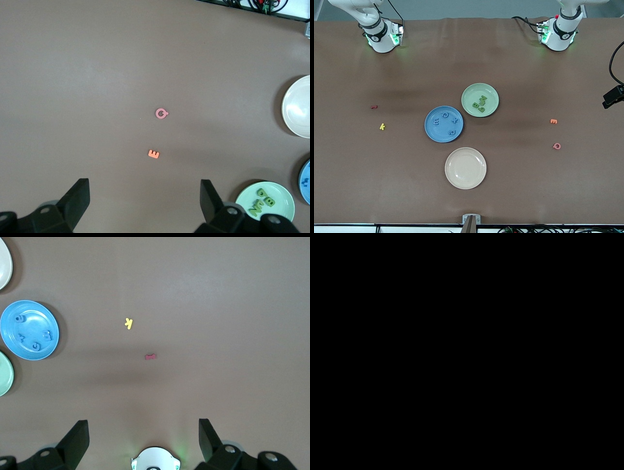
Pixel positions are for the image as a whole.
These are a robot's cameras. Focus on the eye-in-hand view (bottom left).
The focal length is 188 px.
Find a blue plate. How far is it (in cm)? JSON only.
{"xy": [30, 329], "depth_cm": 63.2}
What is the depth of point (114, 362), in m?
0.652
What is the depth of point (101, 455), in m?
0.740
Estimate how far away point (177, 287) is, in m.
0.588
